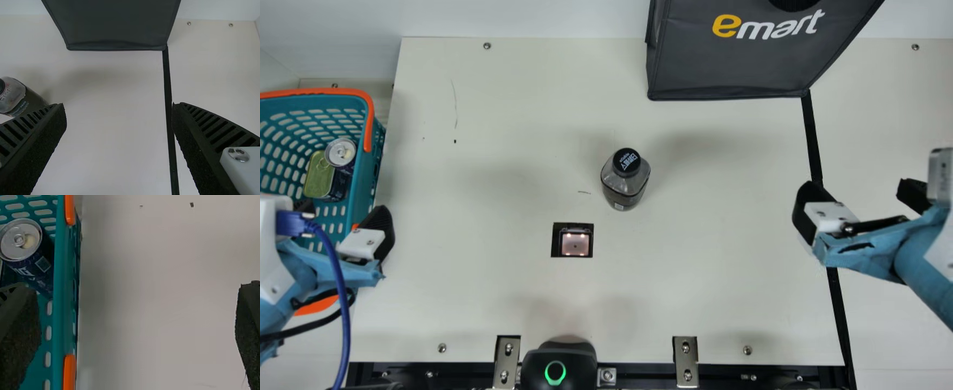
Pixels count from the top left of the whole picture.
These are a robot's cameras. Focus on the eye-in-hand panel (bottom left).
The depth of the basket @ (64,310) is 29.8 cm.
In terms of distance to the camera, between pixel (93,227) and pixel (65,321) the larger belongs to pixel (93,227).
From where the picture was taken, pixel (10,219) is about 49.6 cm away.
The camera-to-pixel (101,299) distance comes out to 35.7 cm.
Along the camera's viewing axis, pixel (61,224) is 31.9 cm out.
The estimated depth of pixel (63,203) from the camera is 32.5 cm.
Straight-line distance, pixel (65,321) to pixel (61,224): 9.2 cm.
